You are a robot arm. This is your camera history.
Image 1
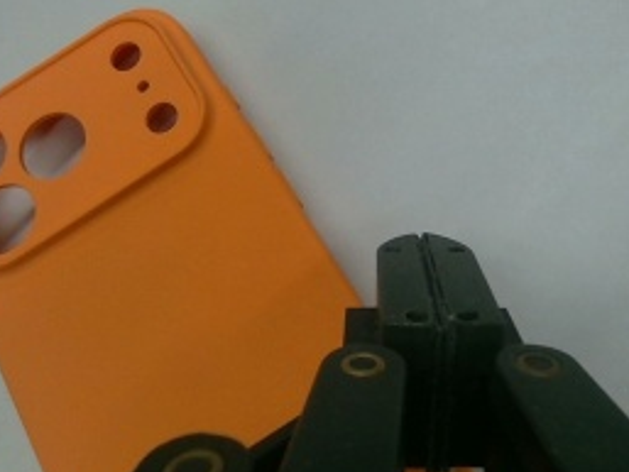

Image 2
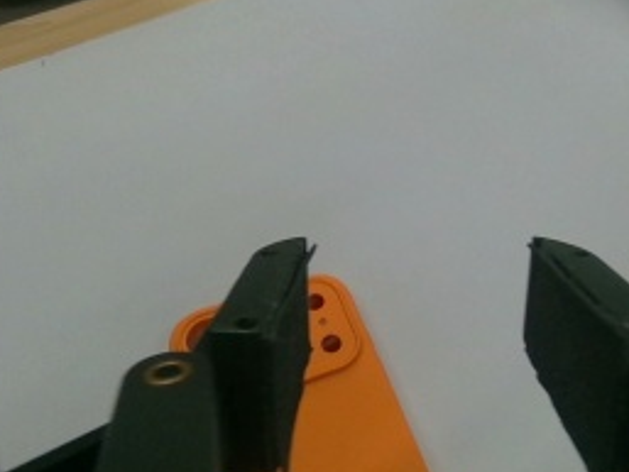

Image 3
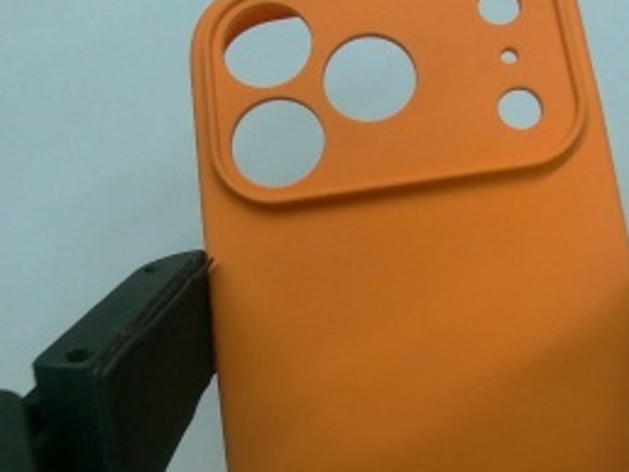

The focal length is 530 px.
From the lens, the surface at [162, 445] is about seven centimetres away.
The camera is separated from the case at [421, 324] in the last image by eight centimetres.
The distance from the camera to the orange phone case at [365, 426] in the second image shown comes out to nineteen centimetres.
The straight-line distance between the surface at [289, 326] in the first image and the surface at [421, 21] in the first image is eight centimetres.
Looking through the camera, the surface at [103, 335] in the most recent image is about seven centimetres away.
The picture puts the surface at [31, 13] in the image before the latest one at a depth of one hundred fifty-seven centimetres.
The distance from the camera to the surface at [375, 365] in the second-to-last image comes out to twenty centimetres.
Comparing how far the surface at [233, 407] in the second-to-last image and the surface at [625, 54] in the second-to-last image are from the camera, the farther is the surface at [625, 54] in the second-to-last image.
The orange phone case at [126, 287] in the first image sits twelve centimetres from the camera.
